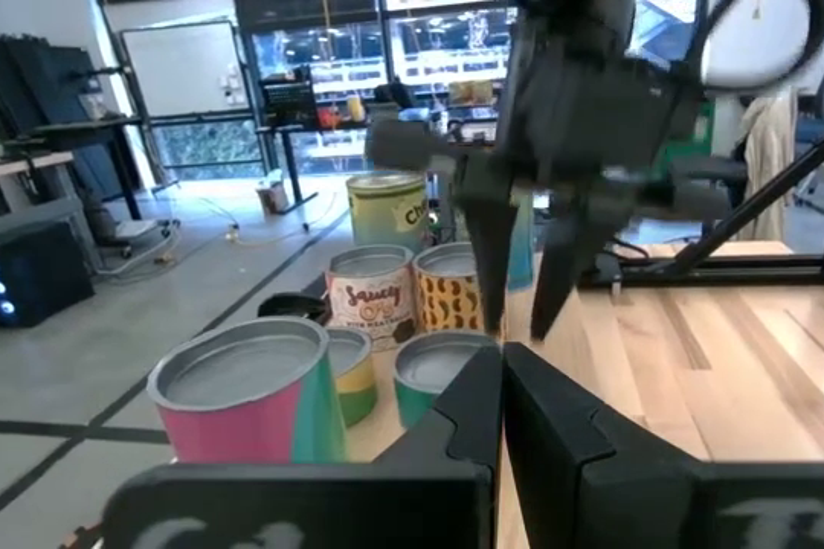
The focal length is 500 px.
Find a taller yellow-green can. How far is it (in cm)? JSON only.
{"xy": [388, 195], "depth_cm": 38.7}
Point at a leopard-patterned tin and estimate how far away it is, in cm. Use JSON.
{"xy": [449, 296], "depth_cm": 31.6}
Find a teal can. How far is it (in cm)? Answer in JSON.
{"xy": [435, 356], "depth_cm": 28.1}
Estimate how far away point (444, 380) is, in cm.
26.1
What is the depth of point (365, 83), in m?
4.419
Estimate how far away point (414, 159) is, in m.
0.225
